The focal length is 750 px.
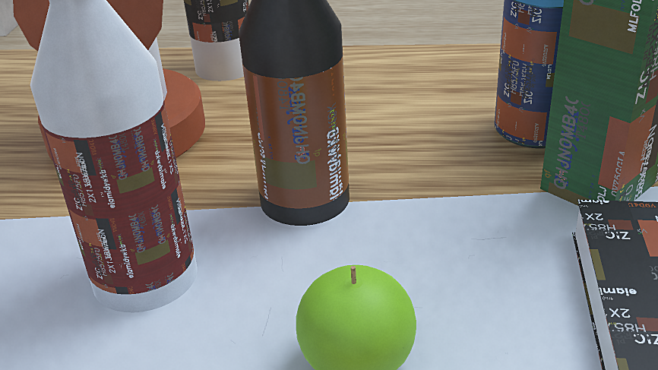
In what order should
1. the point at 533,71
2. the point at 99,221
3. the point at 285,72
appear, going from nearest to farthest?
the point at 99,221 < the point at 285,72 < the point at 533,71

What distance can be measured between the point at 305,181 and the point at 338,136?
0.125 feet

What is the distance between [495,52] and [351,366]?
0.458m

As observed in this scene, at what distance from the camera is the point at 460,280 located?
0.471m

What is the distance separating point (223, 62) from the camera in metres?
0.715

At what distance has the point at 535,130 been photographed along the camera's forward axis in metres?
0.582

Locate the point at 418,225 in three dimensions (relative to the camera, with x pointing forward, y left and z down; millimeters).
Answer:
(520, -62, 28)

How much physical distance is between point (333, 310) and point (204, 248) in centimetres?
16.2

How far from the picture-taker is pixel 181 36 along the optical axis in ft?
8.260

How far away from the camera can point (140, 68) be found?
0.396m

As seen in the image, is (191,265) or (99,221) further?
(191,265)

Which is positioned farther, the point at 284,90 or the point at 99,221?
the point at 284,90

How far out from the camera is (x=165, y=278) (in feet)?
1.499

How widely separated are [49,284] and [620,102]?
0.382 metres

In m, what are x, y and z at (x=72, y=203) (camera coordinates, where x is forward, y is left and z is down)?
(0.426, 0.145, 0.010)

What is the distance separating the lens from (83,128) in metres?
0.390

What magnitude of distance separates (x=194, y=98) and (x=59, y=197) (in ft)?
0.441

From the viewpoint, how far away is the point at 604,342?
1.341 ft

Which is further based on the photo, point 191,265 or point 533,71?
point 533,71

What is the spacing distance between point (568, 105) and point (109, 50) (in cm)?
29.4

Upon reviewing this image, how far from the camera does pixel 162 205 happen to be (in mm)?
434

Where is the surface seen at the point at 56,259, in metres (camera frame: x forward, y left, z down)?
(0.510, 0.185, 0.051)

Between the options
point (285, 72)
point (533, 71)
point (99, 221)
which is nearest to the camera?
point (99, 221)
